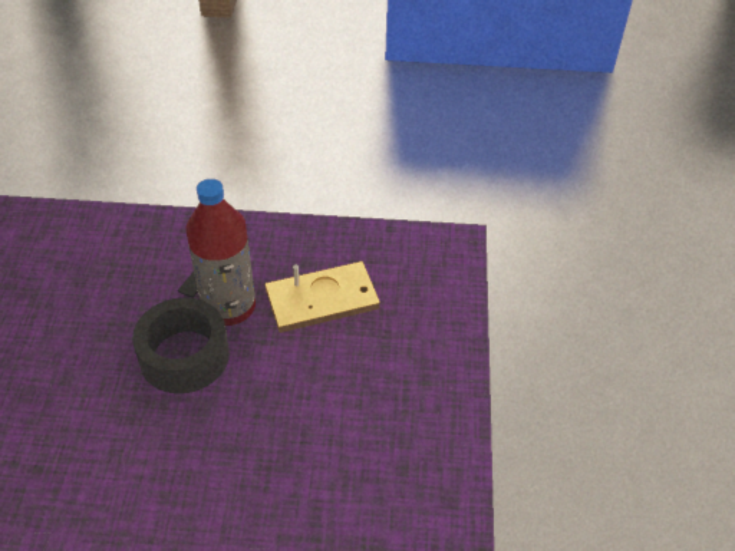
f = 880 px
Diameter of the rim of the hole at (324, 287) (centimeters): 4
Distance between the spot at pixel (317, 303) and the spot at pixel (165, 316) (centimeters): 19
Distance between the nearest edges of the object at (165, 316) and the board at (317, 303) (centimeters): 7
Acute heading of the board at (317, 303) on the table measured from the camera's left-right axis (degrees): 18
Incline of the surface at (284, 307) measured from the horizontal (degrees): 0
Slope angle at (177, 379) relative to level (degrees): 90
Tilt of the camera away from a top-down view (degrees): 41
